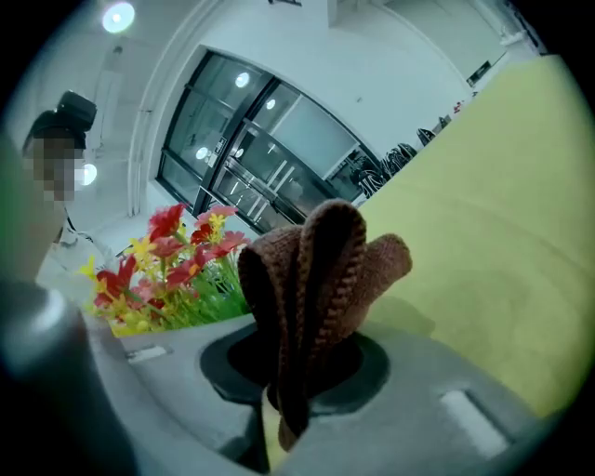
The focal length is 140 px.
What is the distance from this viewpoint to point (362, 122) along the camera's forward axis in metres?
1.503

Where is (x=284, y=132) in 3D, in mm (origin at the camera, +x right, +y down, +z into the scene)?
(-237, -1809, 2011)

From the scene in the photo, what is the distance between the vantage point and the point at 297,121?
6.200ft

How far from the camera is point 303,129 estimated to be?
1.946 metres

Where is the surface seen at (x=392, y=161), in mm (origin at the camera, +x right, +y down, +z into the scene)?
(1134, -962, 1389)

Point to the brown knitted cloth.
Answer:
(316, 279)

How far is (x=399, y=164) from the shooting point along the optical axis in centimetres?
136.5

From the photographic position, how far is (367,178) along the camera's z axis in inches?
68.28

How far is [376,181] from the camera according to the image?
171.2 cm

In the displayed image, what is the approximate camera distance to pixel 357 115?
1469 millimetres

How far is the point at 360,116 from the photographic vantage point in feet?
4.819
